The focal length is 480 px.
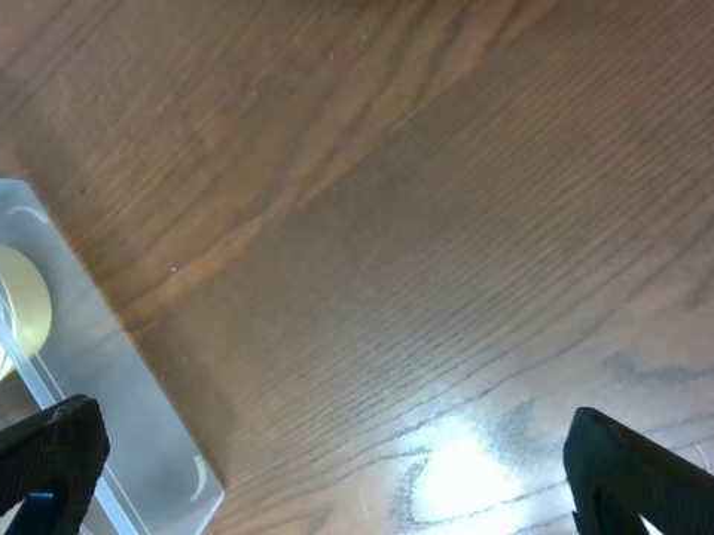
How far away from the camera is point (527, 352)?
0.298m

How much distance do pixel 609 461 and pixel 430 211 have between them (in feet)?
0.740

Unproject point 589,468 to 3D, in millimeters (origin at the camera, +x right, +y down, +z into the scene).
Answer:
(41, 36, 88)

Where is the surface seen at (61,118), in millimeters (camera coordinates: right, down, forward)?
(-219, -111, 342)

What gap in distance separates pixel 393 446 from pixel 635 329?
165mm

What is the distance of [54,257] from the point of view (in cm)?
35.8

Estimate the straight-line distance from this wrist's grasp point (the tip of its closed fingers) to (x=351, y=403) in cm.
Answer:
24.1

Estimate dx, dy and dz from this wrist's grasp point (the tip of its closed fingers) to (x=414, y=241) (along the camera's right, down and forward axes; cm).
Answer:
(4.1, -5.1, 20.7)

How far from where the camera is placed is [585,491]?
0.295ft

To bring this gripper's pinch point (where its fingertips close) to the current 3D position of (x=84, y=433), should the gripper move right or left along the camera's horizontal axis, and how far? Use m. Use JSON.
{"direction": "left", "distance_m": 0.047}

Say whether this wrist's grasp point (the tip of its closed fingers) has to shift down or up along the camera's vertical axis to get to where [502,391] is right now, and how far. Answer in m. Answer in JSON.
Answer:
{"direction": "down", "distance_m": 0.043}

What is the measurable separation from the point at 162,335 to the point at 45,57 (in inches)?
8.74

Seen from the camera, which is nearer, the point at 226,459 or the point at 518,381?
the point at 518,381

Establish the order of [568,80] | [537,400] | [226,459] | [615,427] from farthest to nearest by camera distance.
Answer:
[226,459], [537,400], [568,80], [615,427]

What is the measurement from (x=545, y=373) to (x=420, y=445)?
0.093m

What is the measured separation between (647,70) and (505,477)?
25.2cm

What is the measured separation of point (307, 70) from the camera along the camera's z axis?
299 millimetres

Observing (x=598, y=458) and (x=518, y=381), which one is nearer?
(x=598, y=458)

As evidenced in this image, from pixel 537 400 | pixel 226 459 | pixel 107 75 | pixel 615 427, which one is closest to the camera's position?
pixel 615 427

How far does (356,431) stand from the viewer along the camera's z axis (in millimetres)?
332

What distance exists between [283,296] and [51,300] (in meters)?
0.185

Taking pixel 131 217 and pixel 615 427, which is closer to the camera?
pixel 615 427

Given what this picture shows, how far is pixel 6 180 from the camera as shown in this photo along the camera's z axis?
13.81 inches

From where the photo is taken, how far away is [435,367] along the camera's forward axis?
31.2 centimetres

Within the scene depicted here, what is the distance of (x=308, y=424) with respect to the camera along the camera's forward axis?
33.9 centimetres

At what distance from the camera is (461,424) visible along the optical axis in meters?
0.314

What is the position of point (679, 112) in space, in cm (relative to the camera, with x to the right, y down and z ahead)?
(16.9, -8.2, 26.2)
